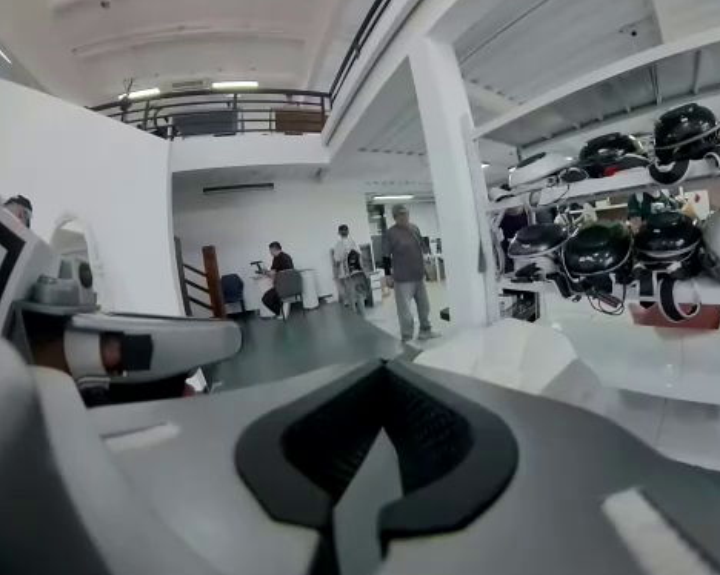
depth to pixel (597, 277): 0.62 m
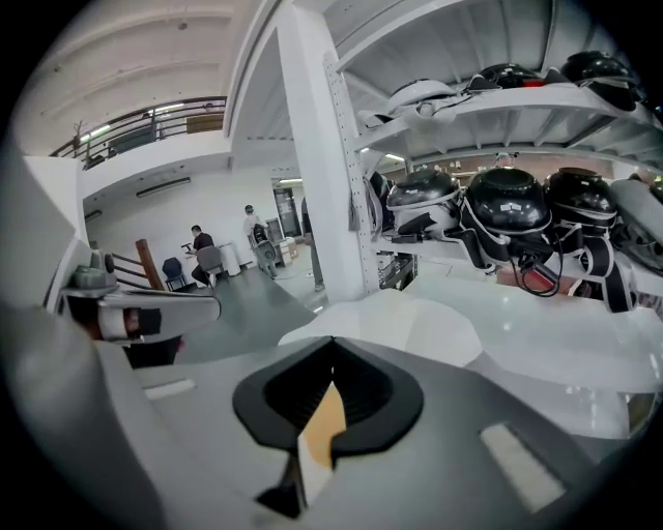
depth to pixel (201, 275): 2.40 m
